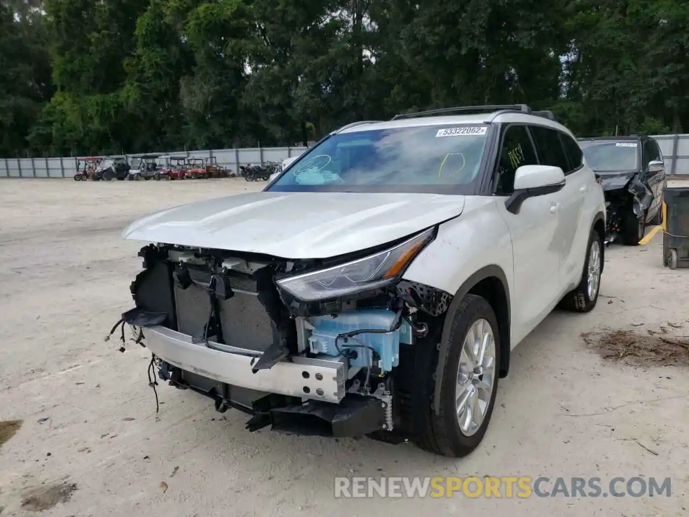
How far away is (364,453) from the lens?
3170mm

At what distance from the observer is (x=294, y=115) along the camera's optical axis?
137 ft

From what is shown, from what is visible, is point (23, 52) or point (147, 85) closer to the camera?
point (147, 85)

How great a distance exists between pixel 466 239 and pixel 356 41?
40.3 meters

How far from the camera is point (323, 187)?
3873 millimetres

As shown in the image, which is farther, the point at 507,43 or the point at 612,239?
the point at 507,43

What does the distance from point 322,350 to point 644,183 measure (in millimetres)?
8157

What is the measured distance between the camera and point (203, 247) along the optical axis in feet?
8.92

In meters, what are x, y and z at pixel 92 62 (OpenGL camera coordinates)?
(-24.77, 19.22, -54.56)

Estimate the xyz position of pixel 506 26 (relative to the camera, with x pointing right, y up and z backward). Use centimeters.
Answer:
(876, 1258, -3008)

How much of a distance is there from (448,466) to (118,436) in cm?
201

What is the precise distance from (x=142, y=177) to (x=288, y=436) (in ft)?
129

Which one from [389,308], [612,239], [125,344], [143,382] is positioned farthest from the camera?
[612,239]

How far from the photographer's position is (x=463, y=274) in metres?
2.74

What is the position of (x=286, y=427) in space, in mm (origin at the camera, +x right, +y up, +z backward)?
(-264, -773, -2535)

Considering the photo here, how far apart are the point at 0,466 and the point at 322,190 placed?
2543 millimetres

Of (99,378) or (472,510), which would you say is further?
(99,378)

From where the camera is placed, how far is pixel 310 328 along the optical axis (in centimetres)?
254

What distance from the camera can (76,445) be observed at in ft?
11.0

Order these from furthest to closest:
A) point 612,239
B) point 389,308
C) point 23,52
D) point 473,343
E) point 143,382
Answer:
point 23,52
point 612,239
point 143,382
point 473,343
point 389,308

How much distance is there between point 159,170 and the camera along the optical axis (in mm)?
39094

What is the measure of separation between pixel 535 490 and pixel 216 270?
76.4 inches

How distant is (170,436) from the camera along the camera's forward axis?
3.42 metres
